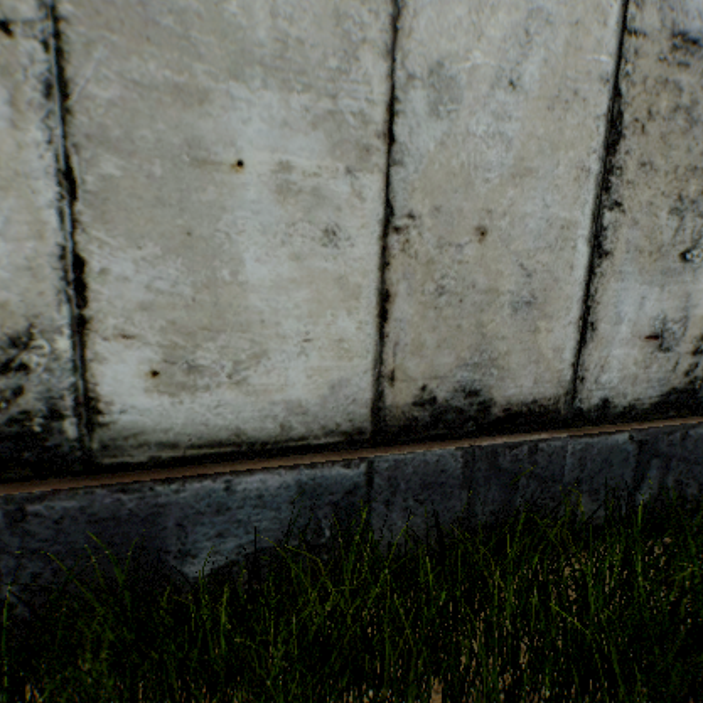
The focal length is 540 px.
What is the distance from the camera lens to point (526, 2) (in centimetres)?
252

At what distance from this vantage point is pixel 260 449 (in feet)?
7.97

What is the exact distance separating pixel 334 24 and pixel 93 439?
6.20ft

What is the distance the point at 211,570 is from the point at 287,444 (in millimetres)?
640

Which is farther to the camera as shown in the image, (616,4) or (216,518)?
(616,4)

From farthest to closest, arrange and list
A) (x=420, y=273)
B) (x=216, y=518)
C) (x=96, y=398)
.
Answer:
1. (x=420, y=273)
2. (x=216, y=518)
3. (x=96, y=398)

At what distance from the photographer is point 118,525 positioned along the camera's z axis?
224 cm

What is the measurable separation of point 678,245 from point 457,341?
5.17 feet

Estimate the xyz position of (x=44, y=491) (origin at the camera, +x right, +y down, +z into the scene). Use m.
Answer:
(-1.16, 0.54, 2.13)

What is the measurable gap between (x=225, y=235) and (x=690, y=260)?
2.72 m

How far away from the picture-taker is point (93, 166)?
205cm

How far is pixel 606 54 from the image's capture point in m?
2.71

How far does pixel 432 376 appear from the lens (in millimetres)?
2676

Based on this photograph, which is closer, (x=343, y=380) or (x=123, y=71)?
(x=123, y=71)

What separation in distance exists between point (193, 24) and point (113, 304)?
1.05 m

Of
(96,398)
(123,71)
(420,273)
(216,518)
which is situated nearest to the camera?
(123,71)

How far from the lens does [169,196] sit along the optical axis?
2.15 m

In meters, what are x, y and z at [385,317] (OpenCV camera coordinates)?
(0.17, -0.15, 2.53)

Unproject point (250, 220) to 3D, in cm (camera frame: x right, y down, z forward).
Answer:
(-40, -52, 226)

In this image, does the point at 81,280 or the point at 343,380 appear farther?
the point at 343,380

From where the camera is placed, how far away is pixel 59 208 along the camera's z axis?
204 cm

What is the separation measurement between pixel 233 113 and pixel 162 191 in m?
0.40

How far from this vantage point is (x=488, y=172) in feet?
8.51
